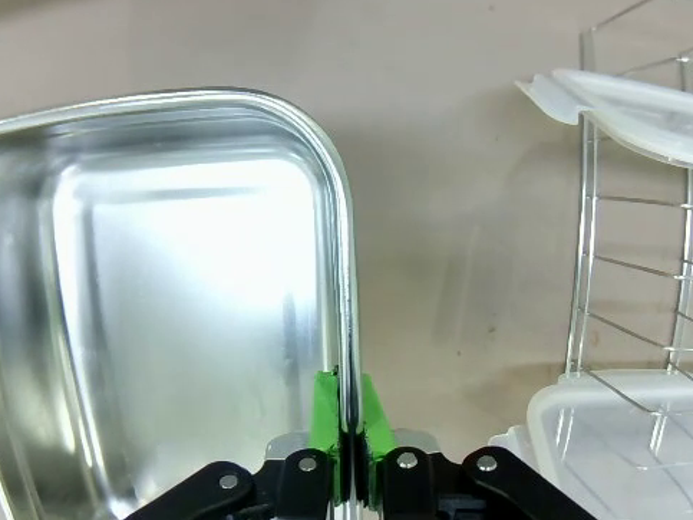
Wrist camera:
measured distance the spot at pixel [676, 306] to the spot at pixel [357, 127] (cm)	26.1
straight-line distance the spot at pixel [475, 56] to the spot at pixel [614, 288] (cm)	18.0
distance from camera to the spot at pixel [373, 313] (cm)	32.8
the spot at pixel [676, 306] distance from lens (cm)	32.5
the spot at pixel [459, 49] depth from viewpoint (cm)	30.5
